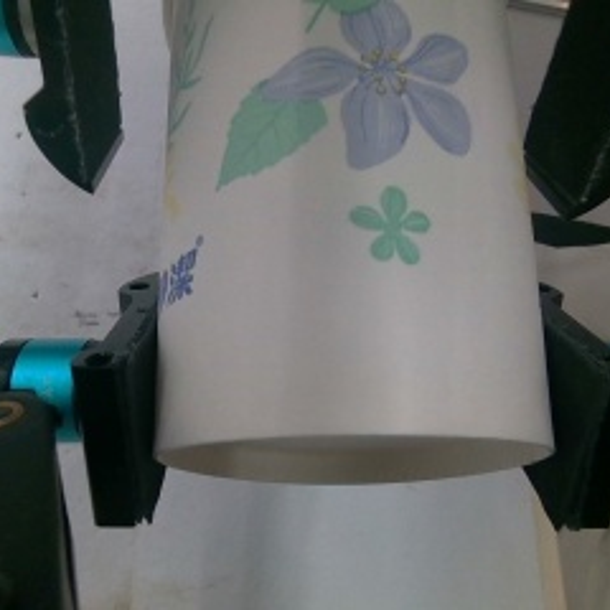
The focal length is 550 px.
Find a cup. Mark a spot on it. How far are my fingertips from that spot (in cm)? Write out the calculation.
Where the fingertips would meet: at (332, 341), depth ≈ 11.4 cm
Cup: at (341, 293), depth ≈ 5.4 cm
Ahead = object depth - fingertip depth = 5.4 - 11.4 = -6.0 cm
Right of the fingertips ≈ -0.4 cm
Down from the fingertips ≈ -0.9 cm
Total distance = √(ahead² + right² + down²) = √((-6.0)² + (-0.4)² + (-0.9)²) = 6.1 cm
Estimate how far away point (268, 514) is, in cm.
18.7
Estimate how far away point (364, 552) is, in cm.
18.6
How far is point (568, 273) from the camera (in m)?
0.405
